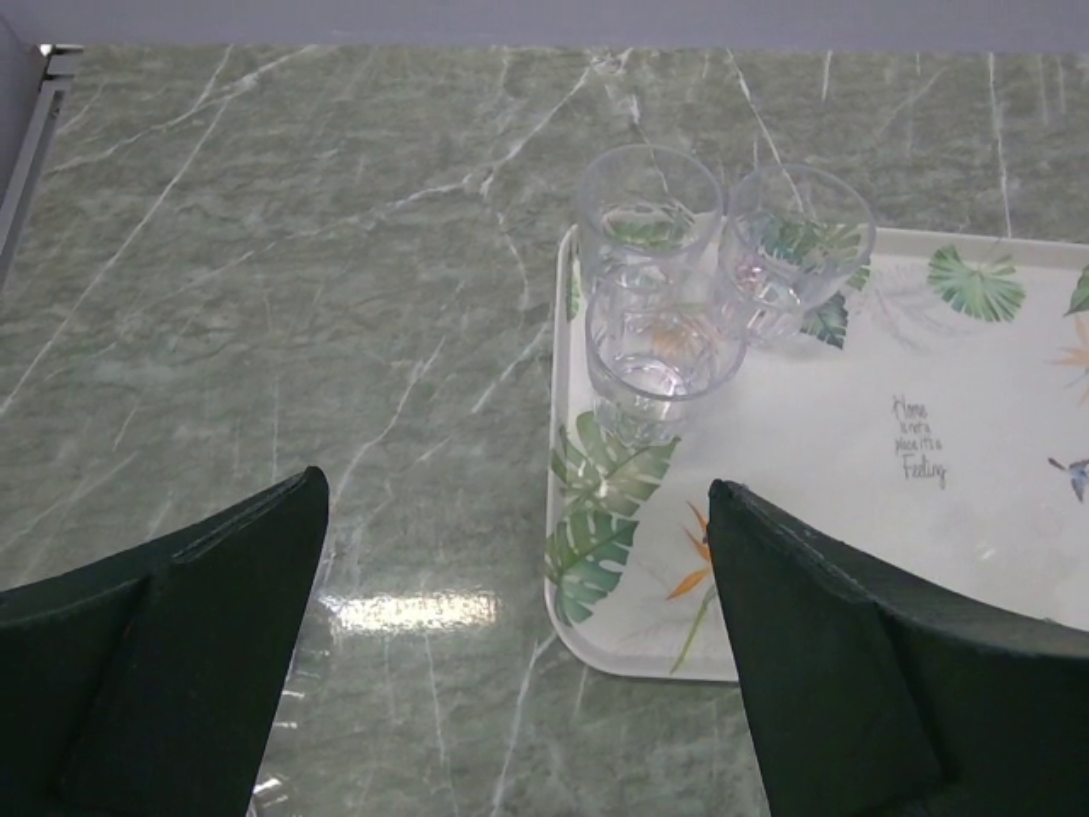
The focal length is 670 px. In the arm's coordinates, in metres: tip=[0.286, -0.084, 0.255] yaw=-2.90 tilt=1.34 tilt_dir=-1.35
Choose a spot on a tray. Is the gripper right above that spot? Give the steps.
Tray: at (916, 426)
Where the gripper would land: (497, 637)
Error right in the picture ≈ 0.263 m
Error up in the picture ≈ 0.131 m
Picture right, in the arm's axes = (cos(yaw), sin(yaw)) = (cos(-2.90), sin(-2.90)) = (-0.971, -0.239)
Picture up, in the arm's axes = (-sin(yaw), cos(yaw)) = (0.239, -0.971)
Move = error right * picture right + error up * picture up = 0.263 * (-0.971, -0.239) + 0.131 * (0.239, -0.971) = (-0.224, -0.190) m
Goal = tip + move = (0.286, -0.084) + (-0.224, -0.190) = (0.062, -0.274) m
Length of the move = sqrt((-0.224)^2 + (-0.190)^2) = 0.294 m
Lined up (within 0.02 m)? 0.294 >= 0.02, so no
